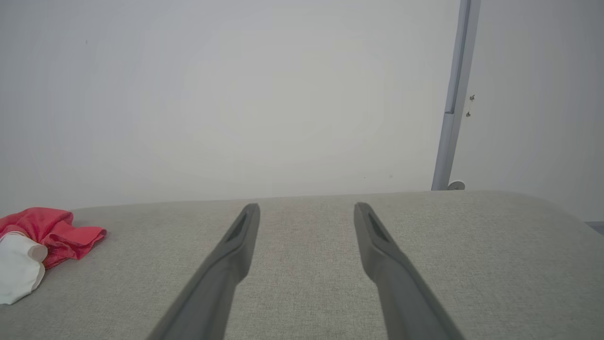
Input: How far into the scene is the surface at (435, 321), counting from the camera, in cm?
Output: 5.6 cm
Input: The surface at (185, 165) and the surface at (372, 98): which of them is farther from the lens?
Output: the surface at (185, 165)
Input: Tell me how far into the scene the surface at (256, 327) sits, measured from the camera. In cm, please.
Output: 22.8 cm
